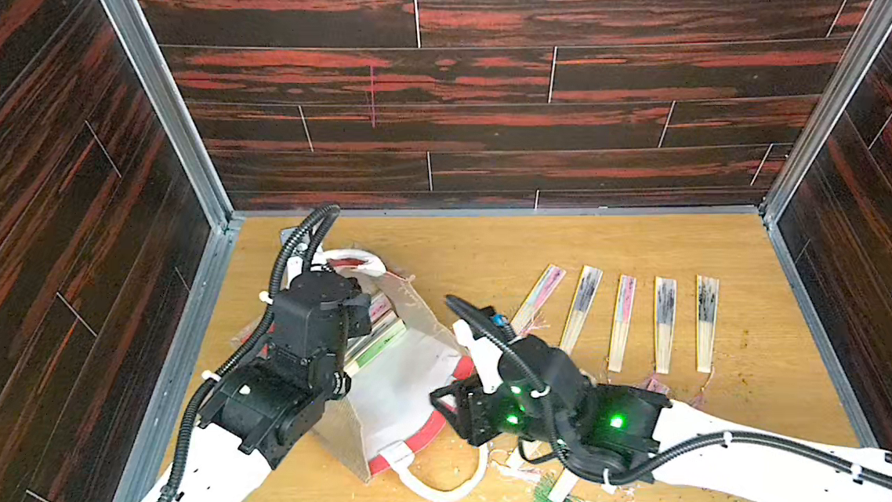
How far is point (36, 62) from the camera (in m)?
0.731
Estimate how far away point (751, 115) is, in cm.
106.4
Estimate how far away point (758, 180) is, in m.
1.194
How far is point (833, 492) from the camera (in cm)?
44.0
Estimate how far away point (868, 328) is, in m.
0.963
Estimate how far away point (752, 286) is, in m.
1.094
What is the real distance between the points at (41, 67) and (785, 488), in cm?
95.4
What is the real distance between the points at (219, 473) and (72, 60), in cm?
66.9
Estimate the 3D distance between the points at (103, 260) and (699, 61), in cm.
100.2
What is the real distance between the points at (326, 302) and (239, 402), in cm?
11.2
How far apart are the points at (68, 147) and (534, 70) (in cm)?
70.6
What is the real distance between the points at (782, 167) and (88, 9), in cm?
124.6
